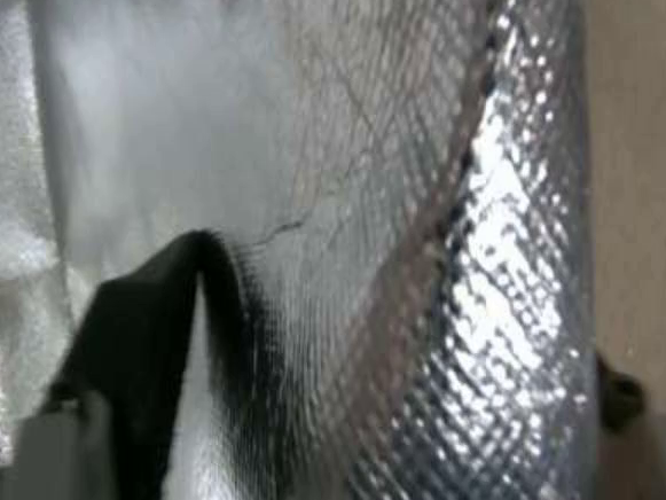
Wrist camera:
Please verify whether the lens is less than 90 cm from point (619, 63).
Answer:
yes
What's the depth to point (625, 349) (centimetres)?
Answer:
56.2
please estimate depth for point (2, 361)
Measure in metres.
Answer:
0.232
